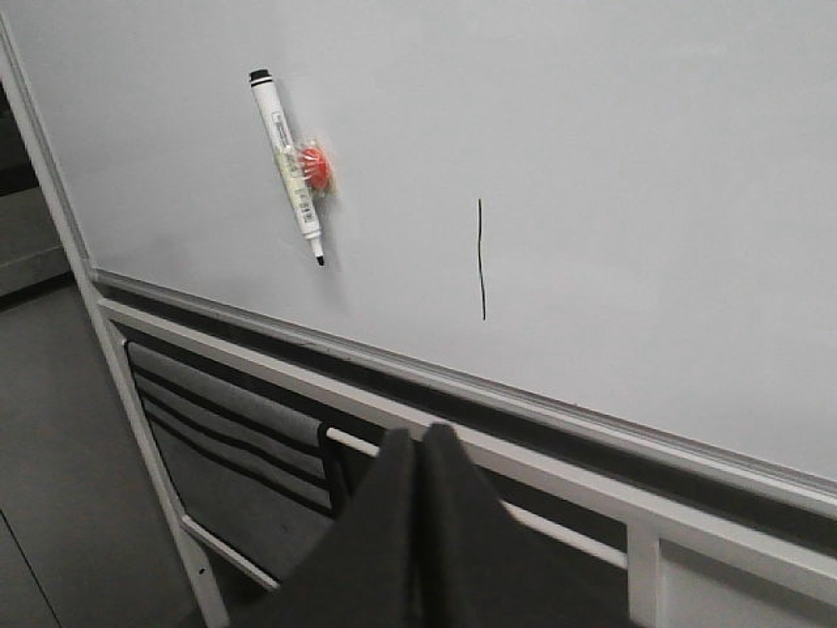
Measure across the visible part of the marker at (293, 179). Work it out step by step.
Physical size ≈ 13.8 cm
Edges: (258, 70), (321, 265)
Size in pixels = sqrt((321 - 258)^2 + (265 - 70)^2) = 205 px
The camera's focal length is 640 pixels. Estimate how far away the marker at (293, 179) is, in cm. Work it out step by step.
Depth = focal length * physical size / size in pixels = 640 * 13.8 / 205 = 43.1 cm
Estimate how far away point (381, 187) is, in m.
0.419
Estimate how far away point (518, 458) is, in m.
0.429
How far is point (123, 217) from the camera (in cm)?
68.6
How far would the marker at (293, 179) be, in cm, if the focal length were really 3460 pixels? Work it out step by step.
Depth = focal length * physical size / size in pixels = 3460 * 13.8 / 205 = 232.9 cm
